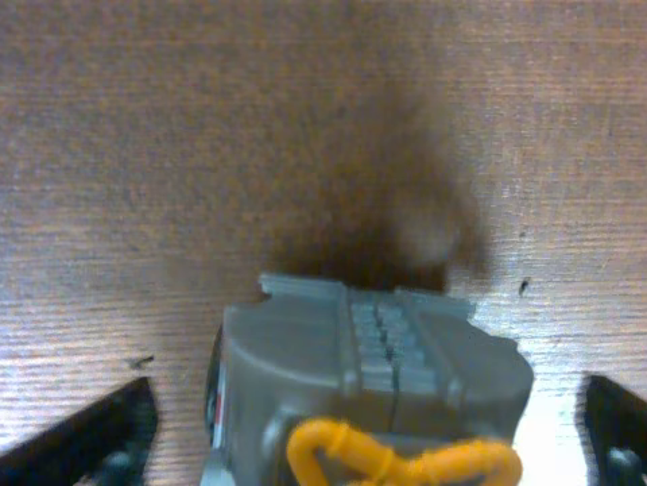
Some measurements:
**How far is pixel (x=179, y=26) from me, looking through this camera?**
Looks like 4.3 inches.

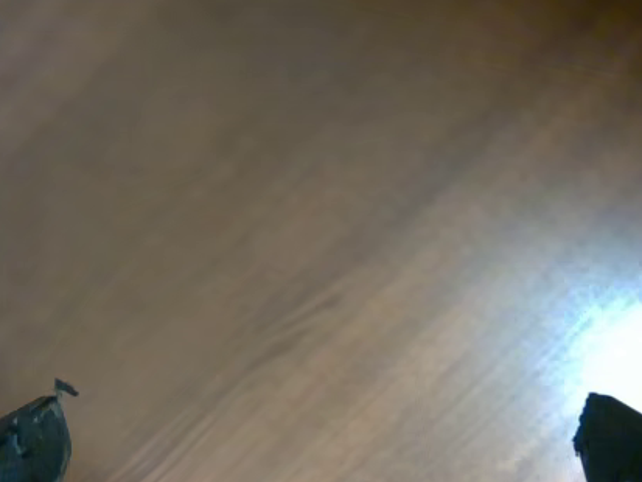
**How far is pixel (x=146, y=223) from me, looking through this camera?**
Looks like 15.9 inches.

